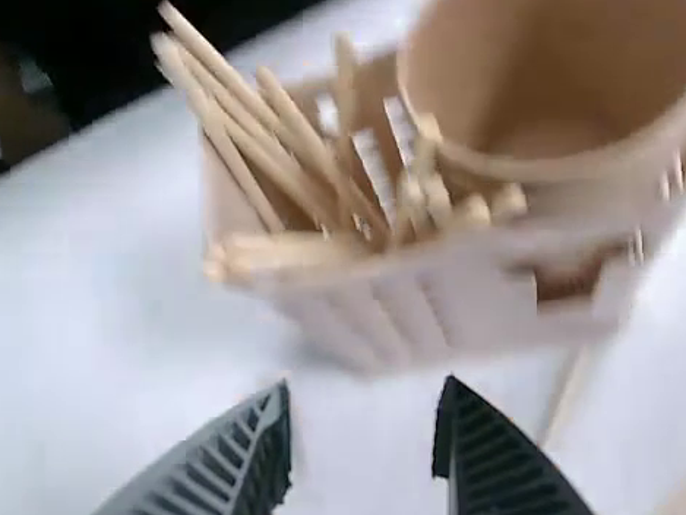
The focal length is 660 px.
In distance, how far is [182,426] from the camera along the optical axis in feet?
1.084

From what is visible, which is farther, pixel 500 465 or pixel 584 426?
pixel 584 426

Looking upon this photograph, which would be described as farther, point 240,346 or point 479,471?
point 240,346

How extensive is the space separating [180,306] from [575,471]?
0.207m

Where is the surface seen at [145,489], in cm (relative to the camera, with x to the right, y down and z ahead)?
(-2.8, 3.3, 9.4)

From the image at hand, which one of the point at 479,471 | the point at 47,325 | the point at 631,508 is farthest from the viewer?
the point at 47,325

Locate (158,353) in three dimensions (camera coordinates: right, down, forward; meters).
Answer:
(-0.098, 0.051, 0.347)

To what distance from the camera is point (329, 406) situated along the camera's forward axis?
1.033 ft

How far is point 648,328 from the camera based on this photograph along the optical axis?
0.970ft

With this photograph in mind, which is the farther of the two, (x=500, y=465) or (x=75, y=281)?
(x=75, y=281)

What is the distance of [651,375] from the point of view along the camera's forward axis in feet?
0.954

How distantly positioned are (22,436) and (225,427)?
29.4cm

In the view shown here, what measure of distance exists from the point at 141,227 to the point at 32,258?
0.236ft

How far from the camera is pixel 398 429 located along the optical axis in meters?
0.305

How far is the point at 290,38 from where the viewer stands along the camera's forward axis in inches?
15.57

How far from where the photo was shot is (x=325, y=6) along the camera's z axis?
16.01 inches

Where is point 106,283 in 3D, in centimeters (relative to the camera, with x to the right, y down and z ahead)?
(-13.4, 1.4, 37.1)

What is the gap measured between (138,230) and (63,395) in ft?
0.326

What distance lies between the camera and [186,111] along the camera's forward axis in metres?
0.396

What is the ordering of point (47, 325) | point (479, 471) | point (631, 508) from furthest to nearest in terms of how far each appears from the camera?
point (47, 325), point (631, 508), point (479, 471)

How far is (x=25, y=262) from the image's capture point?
39.0cm

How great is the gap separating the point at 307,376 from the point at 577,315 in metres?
0.126

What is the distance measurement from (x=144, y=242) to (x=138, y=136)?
2.77 inches
